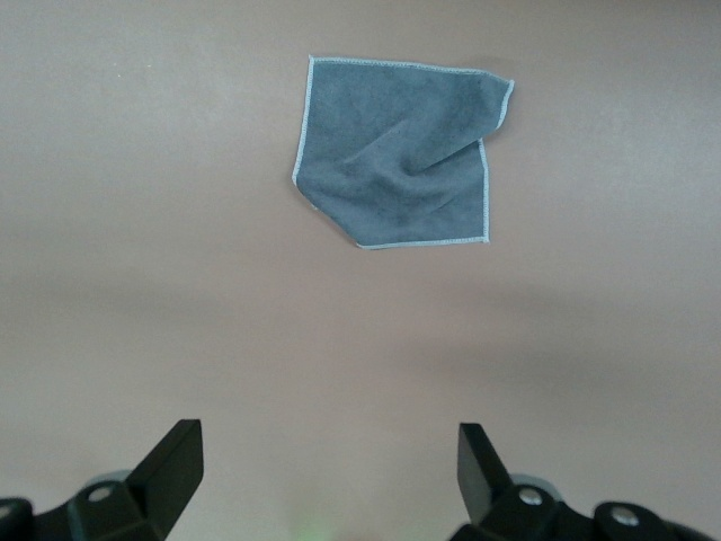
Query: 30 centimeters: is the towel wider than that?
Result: no
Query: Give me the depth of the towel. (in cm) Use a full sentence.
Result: From the viewpoint of this photo, the towel is 52.5 centimeters away.
